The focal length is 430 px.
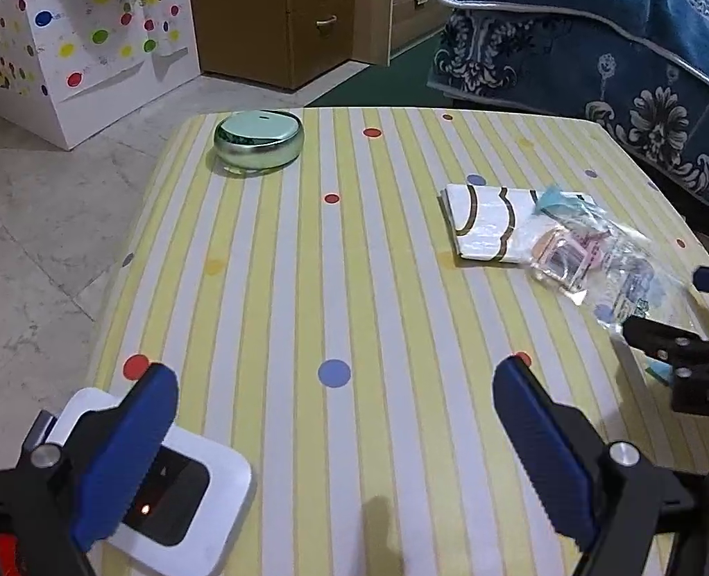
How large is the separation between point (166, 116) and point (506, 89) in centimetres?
110.6

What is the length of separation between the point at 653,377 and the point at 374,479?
0.165 metres

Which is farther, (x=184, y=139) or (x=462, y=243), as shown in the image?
(x=184, y=139)

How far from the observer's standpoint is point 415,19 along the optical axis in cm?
151.1

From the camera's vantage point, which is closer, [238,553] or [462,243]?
[238,553]

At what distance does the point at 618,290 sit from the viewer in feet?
0.771

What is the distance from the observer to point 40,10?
743mm

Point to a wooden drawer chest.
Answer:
[281,2]

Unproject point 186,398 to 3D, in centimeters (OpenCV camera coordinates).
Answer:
(-7.6, 5.2, 18.2)

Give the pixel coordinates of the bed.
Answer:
[683, 64]

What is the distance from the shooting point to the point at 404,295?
0.749ft

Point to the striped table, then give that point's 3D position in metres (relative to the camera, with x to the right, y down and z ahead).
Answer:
[371,307], at (0.009, 0.010, 0.223)

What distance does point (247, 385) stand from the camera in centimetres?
18.9

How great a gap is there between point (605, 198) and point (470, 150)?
0.122 m

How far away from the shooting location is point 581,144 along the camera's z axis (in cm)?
36.0

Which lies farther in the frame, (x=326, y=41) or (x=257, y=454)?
(x=326, y=41)

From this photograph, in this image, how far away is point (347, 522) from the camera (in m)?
0.152

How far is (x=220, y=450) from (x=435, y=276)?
0.486 feet

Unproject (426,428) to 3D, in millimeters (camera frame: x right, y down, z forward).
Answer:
(32, 62, 180)

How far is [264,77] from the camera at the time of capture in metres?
1.303
